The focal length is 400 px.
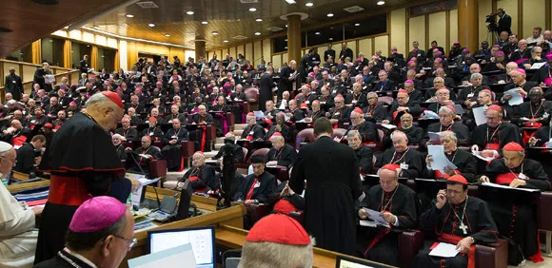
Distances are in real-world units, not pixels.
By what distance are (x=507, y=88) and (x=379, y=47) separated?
36.4 feet

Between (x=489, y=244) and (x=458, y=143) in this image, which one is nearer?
(x=489, y=244)

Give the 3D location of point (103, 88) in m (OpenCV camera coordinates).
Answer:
(-6.63, -1.74, 15.10)

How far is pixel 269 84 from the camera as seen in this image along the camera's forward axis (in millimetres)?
12642

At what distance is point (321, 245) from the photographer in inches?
145

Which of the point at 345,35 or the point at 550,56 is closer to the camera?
the point at 550,56

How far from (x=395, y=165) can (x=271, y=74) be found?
9.79m

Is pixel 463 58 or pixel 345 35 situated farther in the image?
pixel 345 35

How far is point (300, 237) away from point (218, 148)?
9.46 meters

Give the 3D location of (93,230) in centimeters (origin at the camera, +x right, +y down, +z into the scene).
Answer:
(-64, 34, 139)

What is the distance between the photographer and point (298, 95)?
442 inches

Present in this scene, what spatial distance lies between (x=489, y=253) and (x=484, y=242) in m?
0.22

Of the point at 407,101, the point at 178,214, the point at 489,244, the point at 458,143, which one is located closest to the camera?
the point at 178,214

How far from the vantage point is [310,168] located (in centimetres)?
373

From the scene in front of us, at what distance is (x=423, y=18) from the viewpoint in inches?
669

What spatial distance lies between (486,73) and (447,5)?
810 centimetres

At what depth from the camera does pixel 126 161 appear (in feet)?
28.8

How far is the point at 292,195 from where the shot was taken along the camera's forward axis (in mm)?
5605

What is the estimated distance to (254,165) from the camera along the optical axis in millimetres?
6357

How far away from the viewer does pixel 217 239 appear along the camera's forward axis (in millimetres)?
2638

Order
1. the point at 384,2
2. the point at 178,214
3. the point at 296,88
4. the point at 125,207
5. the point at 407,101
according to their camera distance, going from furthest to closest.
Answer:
the point at 384,2
the point at 296,88
the point at 407,101
the point at 178,214
the point at 125,207

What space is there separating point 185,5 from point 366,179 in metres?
11.7

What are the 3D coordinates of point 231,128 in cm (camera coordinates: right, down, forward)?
(-128, -15, 1142)
